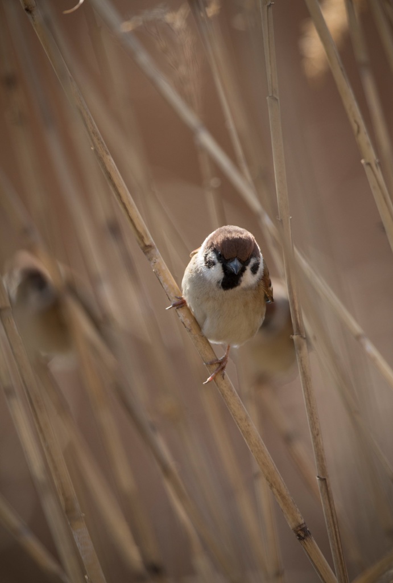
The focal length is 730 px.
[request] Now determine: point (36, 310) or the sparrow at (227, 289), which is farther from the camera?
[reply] point (36, 310)
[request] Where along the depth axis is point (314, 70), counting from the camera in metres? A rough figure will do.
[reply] approx. 0.39 m
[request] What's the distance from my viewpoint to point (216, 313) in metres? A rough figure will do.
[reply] approx. 0.37 m
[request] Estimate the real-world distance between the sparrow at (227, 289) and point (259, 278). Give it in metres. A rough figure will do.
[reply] approx. 0.02 m
